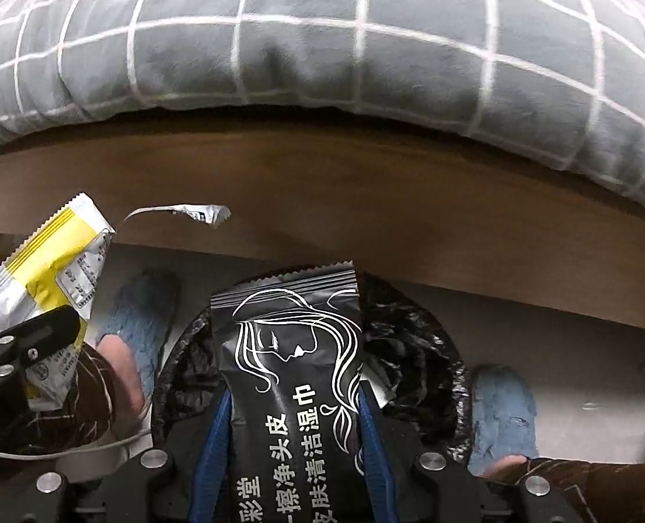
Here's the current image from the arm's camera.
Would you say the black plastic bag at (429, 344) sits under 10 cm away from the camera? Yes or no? no
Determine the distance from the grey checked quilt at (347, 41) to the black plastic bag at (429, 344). 24.2 cm
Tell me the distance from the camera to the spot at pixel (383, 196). 21.6 cm
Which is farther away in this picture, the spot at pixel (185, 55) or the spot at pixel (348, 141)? the spot at pixel (348, 141)
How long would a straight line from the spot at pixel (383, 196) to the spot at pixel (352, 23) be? 11.8 cm
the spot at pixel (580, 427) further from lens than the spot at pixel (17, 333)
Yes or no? yes
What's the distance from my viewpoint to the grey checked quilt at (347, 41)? 11.5 cm
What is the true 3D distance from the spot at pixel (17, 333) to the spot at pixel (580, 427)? 73.6 cm
